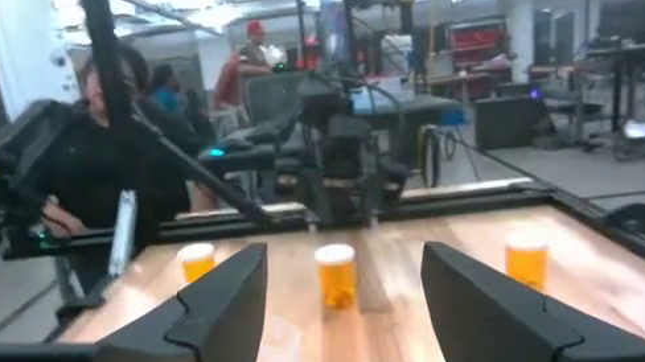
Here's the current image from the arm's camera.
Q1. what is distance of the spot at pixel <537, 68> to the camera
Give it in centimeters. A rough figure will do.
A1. 442 centimeters

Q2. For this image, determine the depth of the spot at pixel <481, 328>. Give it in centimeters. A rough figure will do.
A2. 8 centimeters

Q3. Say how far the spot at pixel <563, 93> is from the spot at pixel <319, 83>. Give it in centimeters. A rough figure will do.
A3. 452 centimeters

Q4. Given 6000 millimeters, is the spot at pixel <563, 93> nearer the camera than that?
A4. yes

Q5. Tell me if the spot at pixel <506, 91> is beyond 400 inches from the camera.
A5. no

